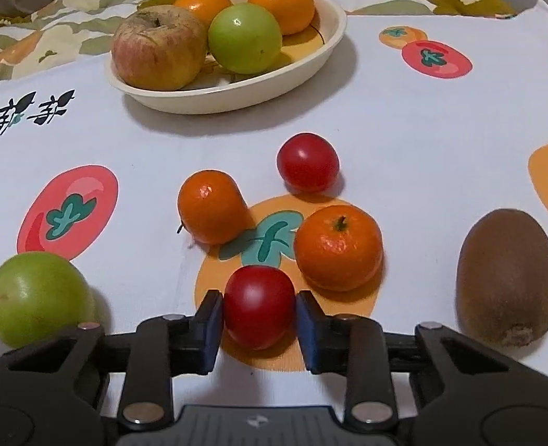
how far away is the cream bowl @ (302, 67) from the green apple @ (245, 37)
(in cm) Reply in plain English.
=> Close to 5.1cm.
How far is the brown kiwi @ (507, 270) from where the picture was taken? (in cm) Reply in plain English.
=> About 13.2cm from the camera.
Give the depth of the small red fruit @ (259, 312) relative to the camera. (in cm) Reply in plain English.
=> The depth is 13.4cm.
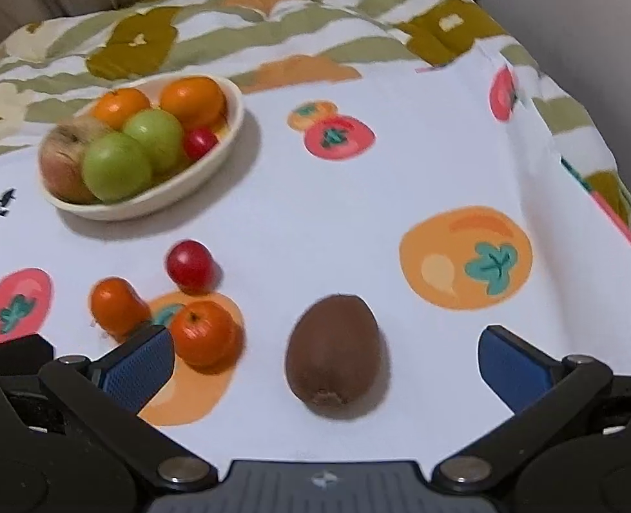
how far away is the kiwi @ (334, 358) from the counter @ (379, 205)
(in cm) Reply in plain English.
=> Close to 14.2cm.
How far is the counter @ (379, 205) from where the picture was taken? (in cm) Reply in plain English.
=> About 33.9cm from the camera.
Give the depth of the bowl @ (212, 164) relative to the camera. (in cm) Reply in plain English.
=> The depth is 35.2cm.
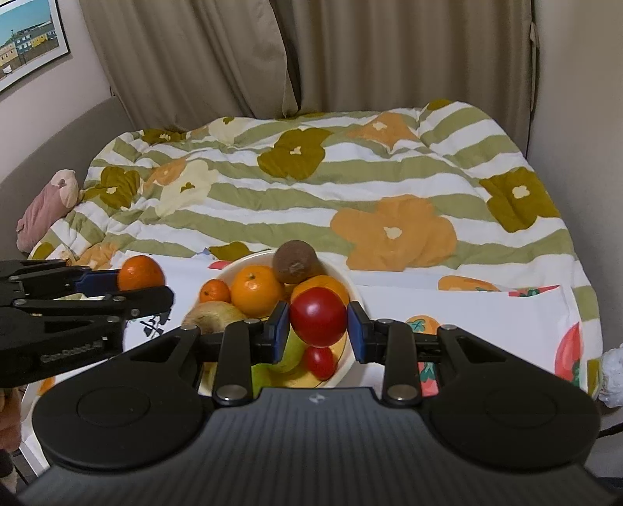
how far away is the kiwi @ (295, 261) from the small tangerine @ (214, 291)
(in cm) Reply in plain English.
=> Close to 9.8cm.
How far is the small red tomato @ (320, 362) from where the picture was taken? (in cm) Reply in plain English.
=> About 24.7cm from the camera.
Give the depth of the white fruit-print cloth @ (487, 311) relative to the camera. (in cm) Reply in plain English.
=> The depth is 27.4cm.
